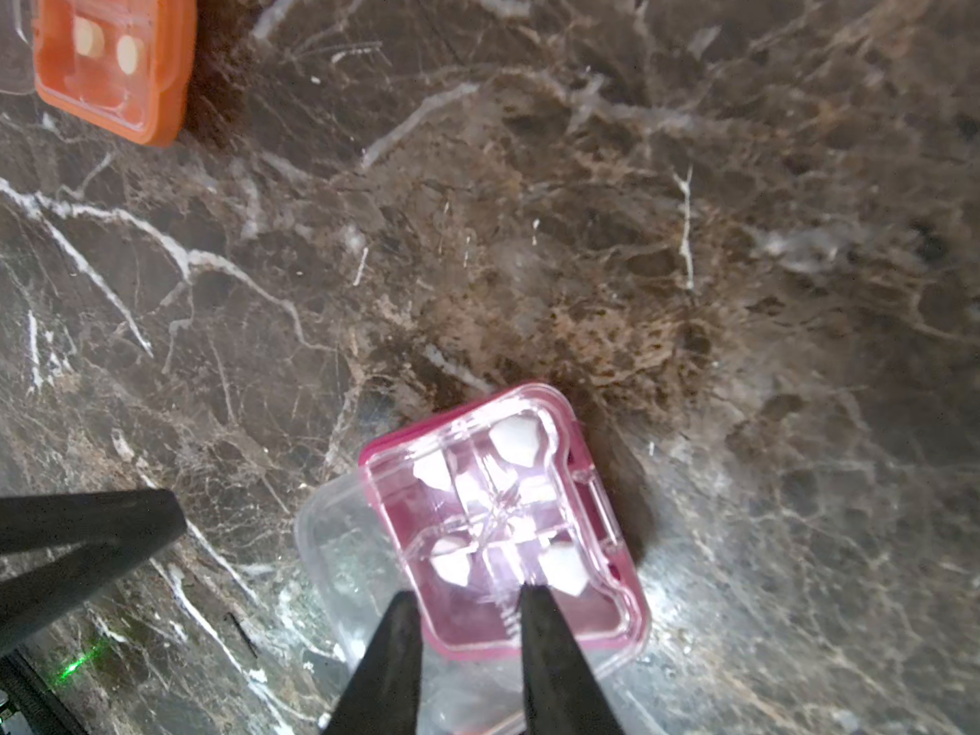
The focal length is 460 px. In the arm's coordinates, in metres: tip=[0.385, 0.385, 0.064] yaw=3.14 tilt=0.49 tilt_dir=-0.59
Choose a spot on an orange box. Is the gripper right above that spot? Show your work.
Orange box: at (138, 5)
Spot straight below the gripper: (528, 518)
Gap right in the picture ≈ -0.135 m
Gap up in the picture ≈ 0.142 m
Picture right, in the arm's axes = (cos(yaw), sin(yaw)) = (cos(3.14), sin(3.14)) = (-1.000, 0.002)
Picture up, in the arm's axes = (-sin(yaw), cos(yaw)) = (-0.002, -1.000)
Move = gap right · picture right + gap up · picture up = -0.135 · (-1.000, 0.002) + 0.142 · (-0.002, -1.000) = (0.135, -0.142) m
Target = tip + move = (0.385, 0.385) + (0.135, -0.142) = (0.520, 0.243) m
Distance to move = √(0.135² + (-0.142)²) = 0.196 m
Lined up (within 0.02 m)? 0.196 ≥ 0.02, so no
